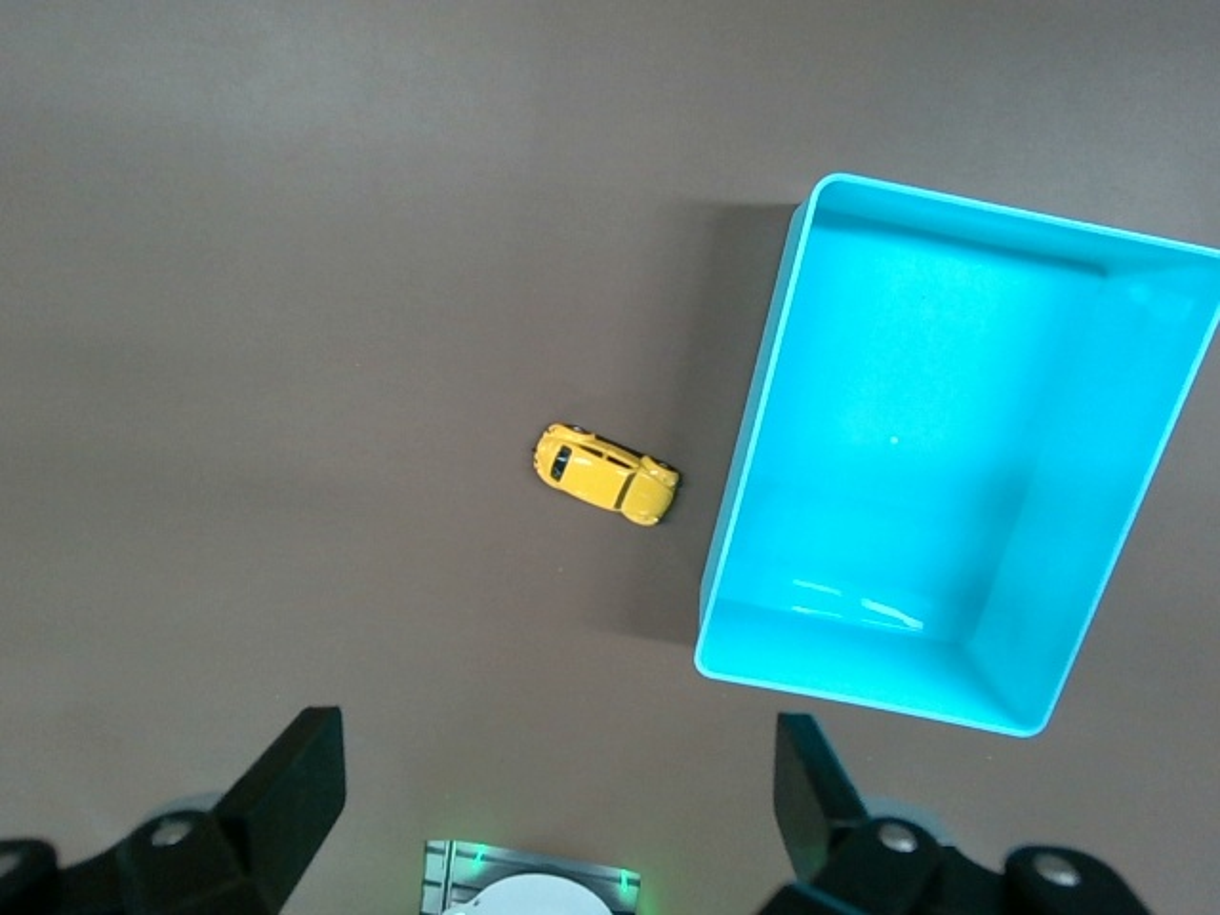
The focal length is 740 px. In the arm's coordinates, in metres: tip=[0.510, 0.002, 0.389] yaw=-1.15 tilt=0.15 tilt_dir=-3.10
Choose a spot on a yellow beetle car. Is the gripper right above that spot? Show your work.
Yellow beetle car: at (599, 471)
Spot straight below the gripper: (624, 405)
Offset right in the image ≈ -0.017 m
Offset up in the image ≈ -0.042 m
Image right, in the arm's axes = (cos(yaw), sin(yaw)) = (cos(-1.15), sin(-1.15)) = (0.408, -0.913)
Image up, in the arm's axes = (-sin(yaw), cos(yaw)) = (0.913, 0.408)
Move = offset right · image right + offset up · image up = -0.017 · (0.408, -0.913) + (-0.042) · (0.913, 0.408) = (-0.045, -0.002) m
Goal = tip + move = (0.510, 0.002) + (-0.045, -0.002) = (0.465, 0.000) m
Distance to move = √((-0.045)² + (-0.002)²) = 0.045 m
Lined up (within 0.02 m)? 0.045 ≥ 0.02, so no
